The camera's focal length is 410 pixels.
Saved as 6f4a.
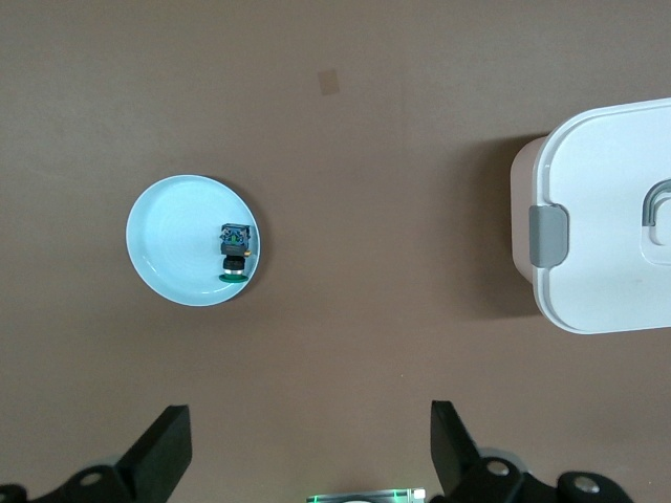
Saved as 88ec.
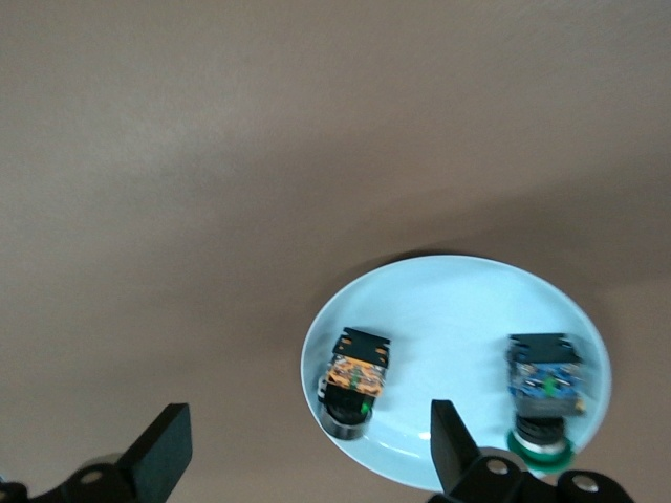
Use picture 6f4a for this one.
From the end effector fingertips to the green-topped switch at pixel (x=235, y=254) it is 41 cm.
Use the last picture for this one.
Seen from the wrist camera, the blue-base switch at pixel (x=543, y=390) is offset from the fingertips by 12 cm to the right.
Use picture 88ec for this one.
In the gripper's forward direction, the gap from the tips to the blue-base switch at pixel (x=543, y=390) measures 6 cm.
